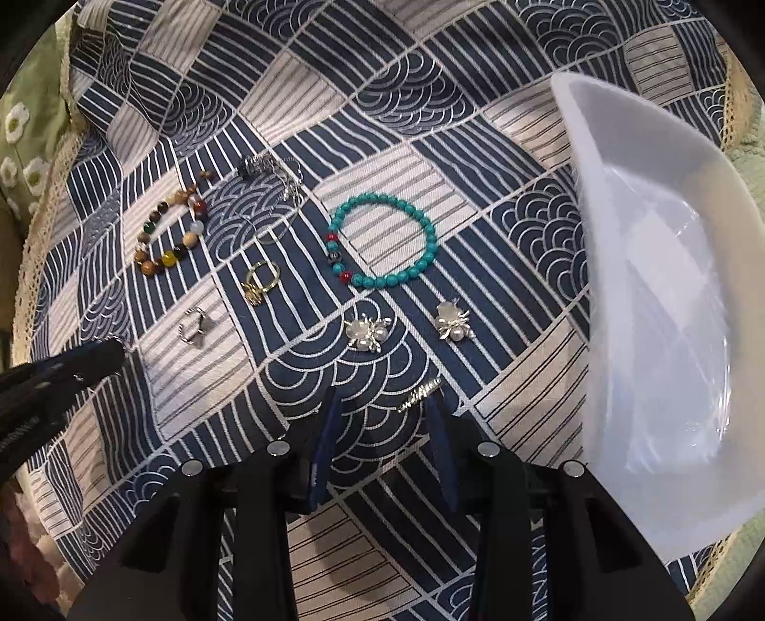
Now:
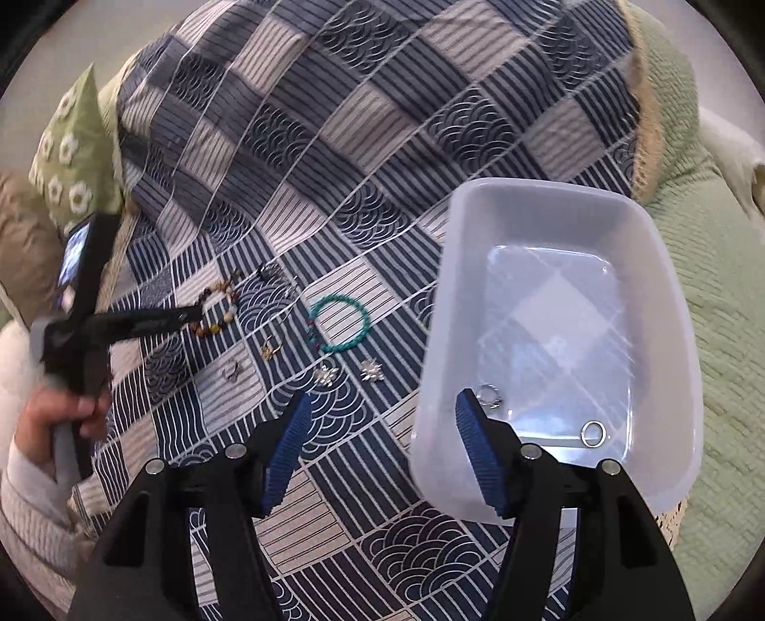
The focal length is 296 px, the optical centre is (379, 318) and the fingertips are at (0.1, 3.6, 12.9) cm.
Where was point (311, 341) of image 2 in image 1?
[335, 269]
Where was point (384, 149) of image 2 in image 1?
[446, 12]
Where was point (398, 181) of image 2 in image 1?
[461, 54]
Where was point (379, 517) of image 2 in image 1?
[464, 555]
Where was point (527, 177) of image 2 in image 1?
[626, 90]
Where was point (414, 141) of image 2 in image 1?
[490, 9]
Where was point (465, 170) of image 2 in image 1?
[554, 59]
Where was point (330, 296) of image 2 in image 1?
[361, 197]
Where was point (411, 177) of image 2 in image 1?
[480, 52]
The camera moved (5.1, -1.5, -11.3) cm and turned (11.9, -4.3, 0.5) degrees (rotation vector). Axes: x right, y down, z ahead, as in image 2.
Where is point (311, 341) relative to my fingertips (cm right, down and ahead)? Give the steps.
Same point in image 1: (335, 269)
Lens distortion: small
With the camera's turn undone = (335, 269) rotated by (-11.9, 4.3, -0.5) degrees = (358, 331)
Disparity in x = 358 - 311 = 47 px
Pixels from centre = 358 - 379 = -21 px
Depth = (focal length · move right - pixels from centre · move ahead) / disparity = (296 · 5.1 - (-21) · (-11.3)) / 47 = (1509.6 - 237.3) / 47 = 1272.3 / 47 = 27.1 cm
Right of the camera ≈ -6.4 cm
Down from the camera ≈ 2.2 cm
From the fingertips = (right, down, depth) - fingertips = (-6.4, 2.2, 27.1) - (0.1, 3.6, 12.9) = (-6.5, -1.4, 14.2) cm
Would closing now pinch that exact spot? no
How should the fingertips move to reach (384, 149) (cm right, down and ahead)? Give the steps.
Same point in image 1: (446, 12)
Lens distortion: too large to triangulate
Estimated depth ≈ 26.7 cm
Right of the camera ≈ 0.5 cm
Down from the camera ≈ -17.2 cm
From the fingertips = (right, down, depth) - fingertips = (0.5, -17.2, 26.7) - (0.1, 3.6, 12.9) = (0.4, -20.8, 13.8) cm
Would closing now pinch that exact spot? no
